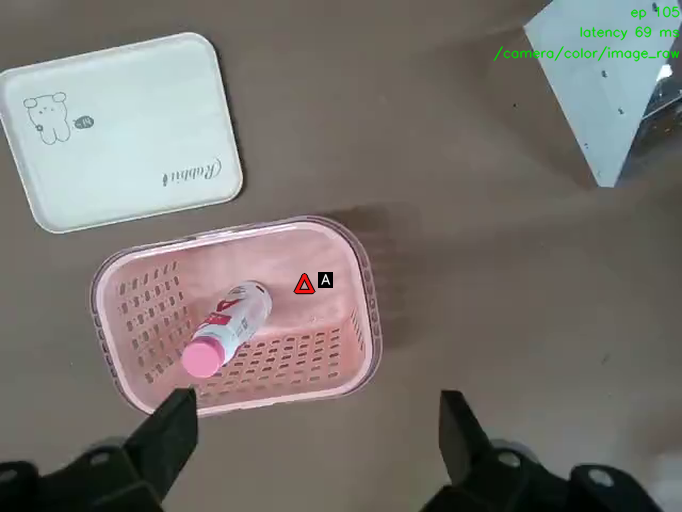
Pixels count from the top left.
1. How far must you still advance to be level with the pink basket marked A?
about 44.1 cm
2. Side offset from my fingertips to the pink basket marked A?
5.5 cm to the left
